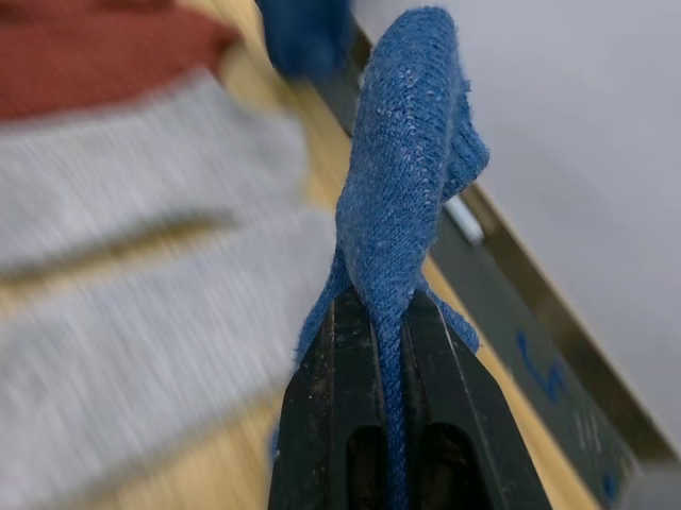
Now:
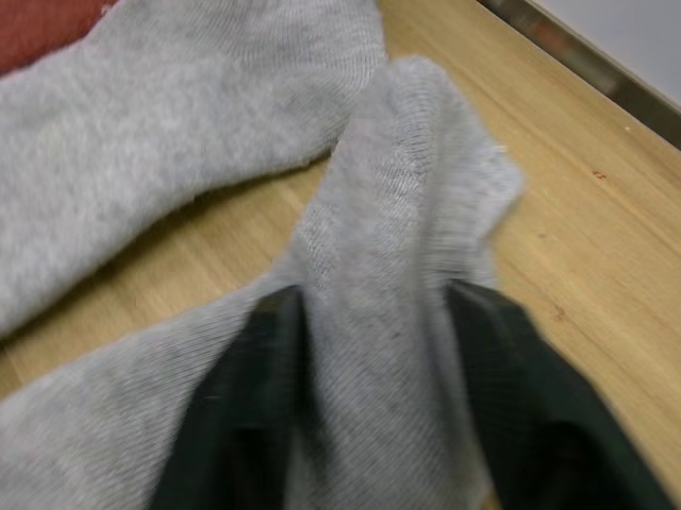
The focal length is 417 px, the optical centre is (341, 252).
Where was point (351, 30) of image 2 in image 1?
[286, 153]
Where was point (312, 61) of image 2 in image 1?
[259, 163]
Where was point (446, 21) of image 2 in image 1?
[341, 162]
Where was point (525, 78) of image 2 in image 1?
hidden
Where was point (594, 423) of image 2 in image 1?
on the gripper
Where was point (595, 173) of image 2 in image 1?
hidden
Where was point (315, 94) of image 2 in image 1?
[256, 181]
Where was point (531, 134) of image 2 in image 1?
hidden
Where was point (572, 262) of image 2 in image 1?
hidden
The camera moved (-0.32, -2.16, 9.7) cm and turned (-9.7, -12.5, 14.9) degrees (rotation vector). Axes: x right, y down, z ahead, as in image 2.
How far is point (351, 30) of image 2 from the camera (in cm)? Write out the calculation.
Same point in image 1: (286, 153)
Lens distortion: small
Corrected for the turn = (286, 153) rotated by (9.7, 12.5, -14.9) degrees = (342, 83)
Parallax in y = 83 - 30 = 53 px
Pixels from centre = 83 - 252 = -169 px
Depth = (focal length * move down - pixels from centre * move ahead) / parallax = (417 * (-2.16) - (-169) * 9.7) / 53 = (-900.72 - (-1639.3)) / 53 = 738.58 / 53 = 13.9 cm
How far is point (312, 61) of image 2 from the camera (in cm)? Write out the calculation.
Same point in image 1: (259, 163)
Lens distortion: small
Corrected for the turn = (259, 163) rotated by (9.7, 12.5, -14.9) degrees = (319, 103)
Parallax in y = 103 - 61 = 42 px
Pixels from centre = 103 - 252 = -149 px
Depth = (focal length * move down - pixels from centre * move ahead) / parallax = (417 * (-2.16) - (-149) * 9.7) / 42 = (-900.72 - (-1445.3)) / 42 = 544.58 / 42 = 13.0 cm
